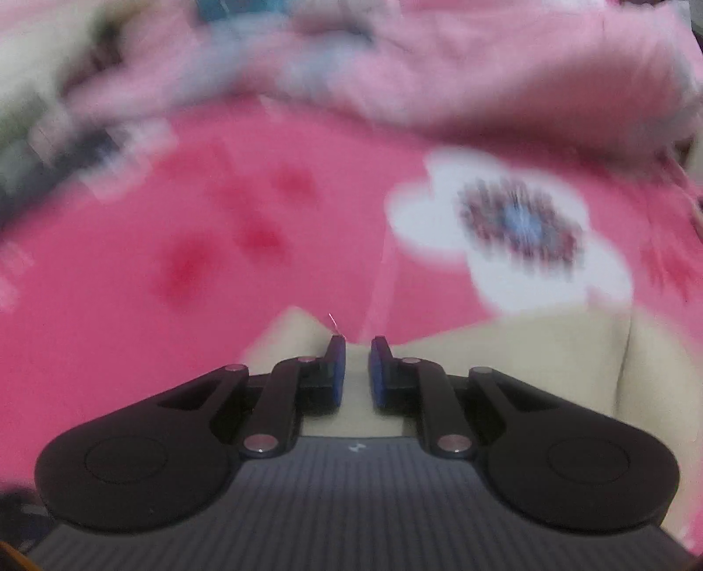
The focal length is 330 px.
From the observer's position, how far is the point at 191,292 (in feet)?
0.687

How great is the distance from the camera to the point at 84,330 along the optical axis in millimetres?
177

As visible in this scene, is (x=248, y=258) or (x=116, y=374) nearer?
(x=116, y=374)

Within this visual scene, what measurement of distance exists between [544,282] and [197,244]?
0.275 metres

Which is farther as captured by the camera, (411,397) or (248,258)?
(248,258)

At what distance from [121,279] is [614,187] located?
560 mm

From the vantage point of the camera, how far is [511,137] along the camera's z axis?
0.395 metres

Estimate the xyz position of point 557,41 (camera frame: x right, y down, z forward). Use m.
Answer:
(0.233, -0.272, 0.256)

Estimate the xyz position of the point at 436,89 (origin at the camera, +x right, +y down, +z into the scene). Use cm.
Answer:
(9.9, -22.9, 35.4)

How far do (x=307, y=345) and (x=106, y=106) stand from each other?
0.640 metres

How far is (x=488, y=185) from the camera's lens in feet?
1.031

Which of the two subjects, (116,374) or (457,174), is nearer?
(116,374)

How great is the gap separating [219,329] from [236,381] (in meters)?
0.121

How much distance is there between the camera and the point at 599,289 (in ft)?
0.695

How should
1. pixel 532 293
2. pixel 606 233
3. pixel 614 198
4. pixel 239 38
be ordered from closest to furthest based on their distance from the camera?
pixel 532 293, pixel 606 233, pixel 614 198, pixel 239 38

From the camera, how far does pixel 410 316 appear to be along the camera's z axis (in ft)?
0.656

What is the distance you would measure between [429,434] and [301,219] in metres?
0.234

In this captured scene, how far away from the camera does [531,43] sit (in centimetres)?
28.6

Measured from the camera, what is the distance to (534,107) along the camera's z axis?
1.051 feet

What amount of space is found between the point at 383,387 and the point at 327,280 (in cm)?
13.8

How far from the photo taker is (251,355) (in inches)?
6.81

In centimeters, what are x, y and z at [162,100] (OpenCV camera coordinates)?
(-35.5, -31.6, 46.0)

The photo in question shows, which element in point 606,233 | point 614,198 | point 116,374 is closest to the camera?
point 116,374
